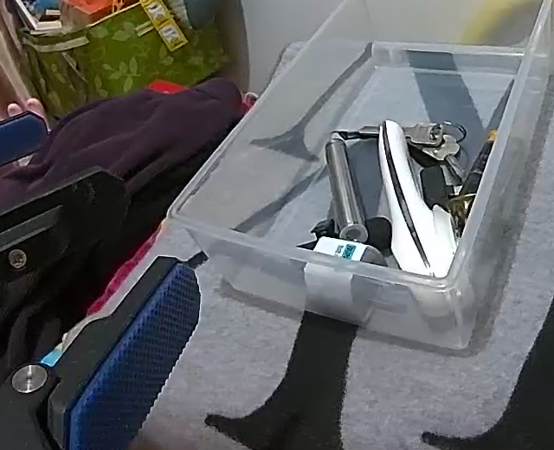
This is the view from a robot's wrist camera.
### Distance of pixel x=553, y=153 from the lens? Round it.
Approx. 0.31m.

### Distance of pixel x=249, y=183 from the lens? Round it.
Approx. 0.35m.

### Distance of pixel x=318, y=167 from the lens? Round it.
Approx. 0.38m.

